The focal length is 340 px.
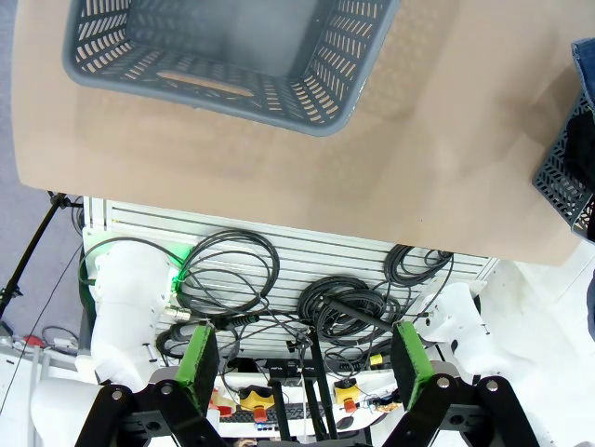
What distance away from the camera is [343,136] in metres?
0.398

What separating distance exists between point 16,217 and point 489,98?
6.152 feet

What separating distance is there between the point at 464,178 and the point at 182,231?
1.643 ft

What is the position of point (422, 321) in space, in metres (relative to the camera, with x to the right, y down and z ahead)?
(0.361, 0.276, 0.896)

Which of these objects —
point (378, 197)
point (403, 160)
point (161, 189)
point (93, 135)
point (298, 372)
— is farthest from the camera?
point (298, 372)

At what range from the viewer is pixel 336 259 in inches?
28.86

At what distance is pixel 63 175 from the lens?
35.7cm

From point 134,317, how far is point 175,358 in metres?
0.420

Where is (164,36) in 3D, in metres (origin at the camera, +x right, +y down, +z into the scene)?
(-0.134, -0.190, 0.284)

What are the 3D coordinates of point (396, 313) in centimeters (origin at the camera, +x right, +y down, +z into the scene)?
(28.1, 24.7, 89.9)

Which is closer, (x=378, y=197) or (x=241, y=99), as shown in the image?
(x=241, y=99)

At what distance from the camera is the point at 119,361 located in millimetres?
441

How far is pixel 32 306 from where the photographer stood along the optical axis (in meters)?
1.606

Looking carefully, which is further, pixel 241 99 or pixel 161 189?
pixel 161 189

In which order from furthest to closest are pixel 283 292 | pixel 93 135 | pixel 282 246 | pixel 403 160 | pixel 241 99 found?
1. pixel 283 292
2. pixel 282 246
3. pixel 403 160
4. pixel 93 135
5. pixel 241 99

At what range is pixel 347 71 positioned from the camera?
9.68 inches

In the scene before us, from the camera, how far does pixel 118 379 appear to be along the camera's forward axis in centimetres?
43.4

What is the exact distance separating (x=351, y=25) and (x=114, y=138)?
0.935 ft

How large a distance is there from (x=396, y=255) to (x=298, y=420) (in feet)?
2.225

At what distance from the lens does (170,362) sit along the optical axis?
84.2 centimetres

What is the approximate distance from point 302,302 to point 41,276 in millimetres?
1606

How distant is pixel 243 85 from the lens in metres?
0.278

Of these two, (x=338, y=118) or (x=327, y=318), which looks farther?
(x=327, y=318)
